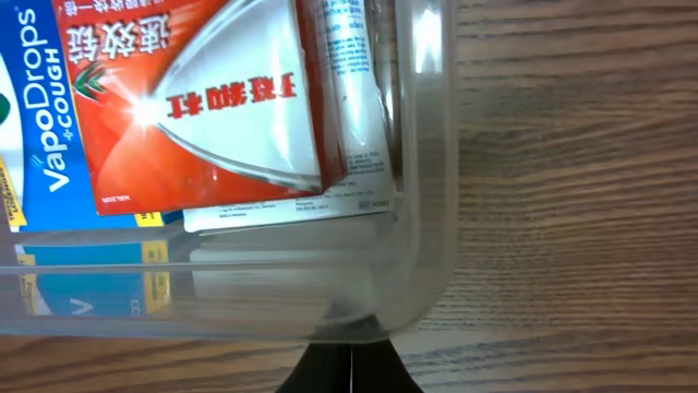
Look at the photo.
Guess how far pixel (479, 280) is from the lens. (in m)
approx. 0.164 metres

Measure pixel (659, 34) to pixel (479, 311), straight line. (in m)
approx. 0.135 metres

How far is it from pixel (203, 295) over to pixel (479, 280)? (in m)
approx. 0.134 metres

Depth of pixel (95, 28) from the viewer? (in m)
approx. 0.094 metres

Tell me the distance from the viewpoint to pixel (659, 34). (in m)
approx. 0.137 metres

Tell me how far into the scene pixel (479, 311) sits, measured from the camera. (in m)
approx. 0.166 metres

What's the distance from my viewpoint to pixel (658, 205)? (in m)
approx. 0.145 metres

